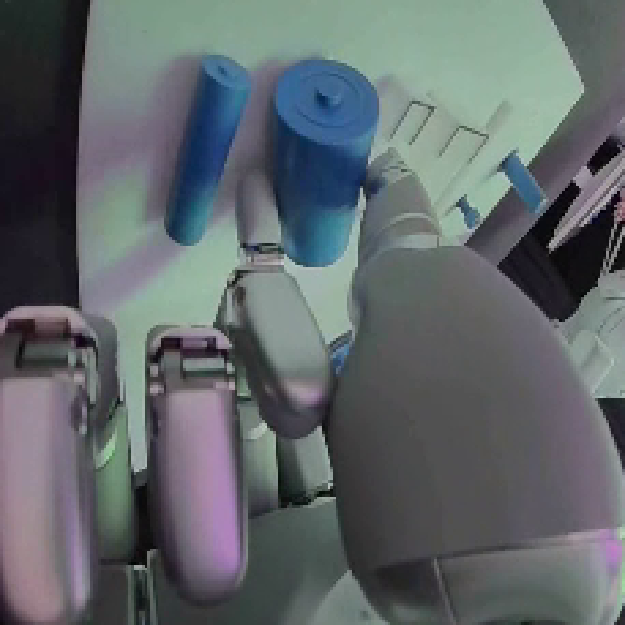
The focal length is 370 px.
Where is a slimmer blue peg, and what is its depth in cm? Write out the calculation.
Position in the image: (203, 146)
Edge pixels: (183, 244), (229, 62)
Apparent size = √((229 − 183)² + (244 − 62)²) = 188 px
Actual size ≈ 5.0 cm
Distance from the camera = focal length × actual size / apparent size = 370 × 5.0 / 188 = 9.8 cm
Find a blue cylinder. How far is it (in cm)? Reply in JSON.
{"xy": [323, 162], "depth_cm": 10.4}
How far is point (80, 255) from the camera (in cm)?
10.8
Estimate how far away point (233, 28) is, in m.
0.089
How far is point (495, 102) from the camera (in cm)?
20.6
